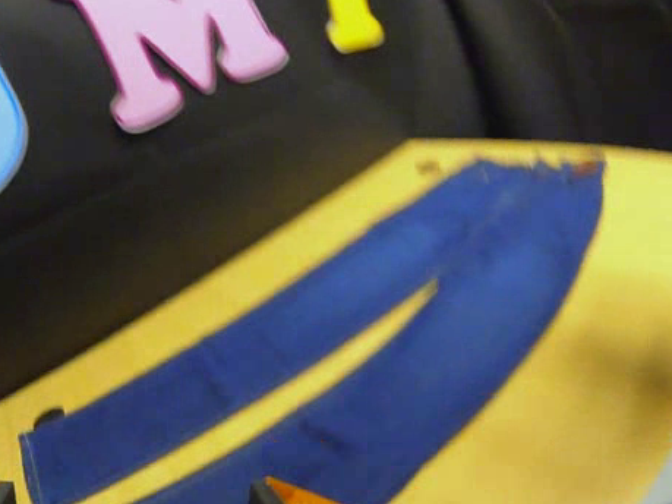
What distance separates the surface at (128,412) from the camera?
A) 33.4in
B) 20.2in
B) 20.2in

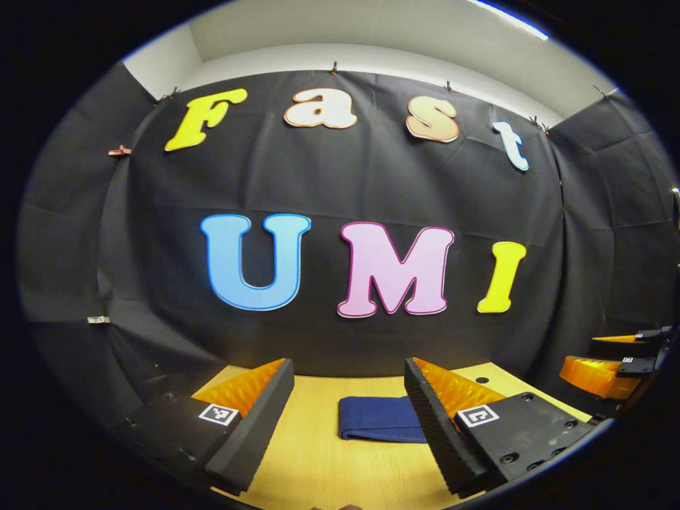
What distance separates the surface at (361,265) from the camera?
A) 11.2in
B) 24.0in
B) 24.0in

